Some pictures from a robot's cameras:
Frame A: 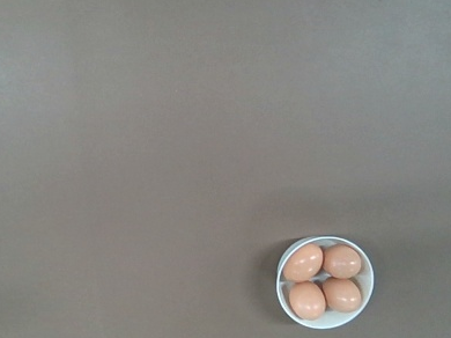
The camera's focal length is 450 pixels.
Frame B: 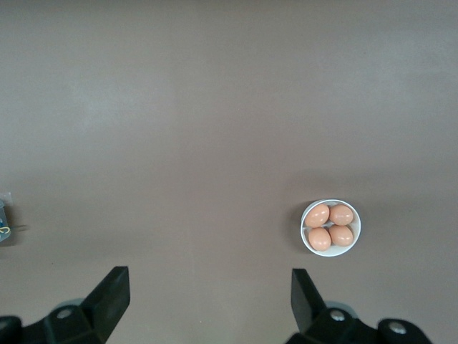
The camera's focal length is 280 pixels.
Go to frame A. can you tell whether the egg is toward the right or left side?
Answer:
right
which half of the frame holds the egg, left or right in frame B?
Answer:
right
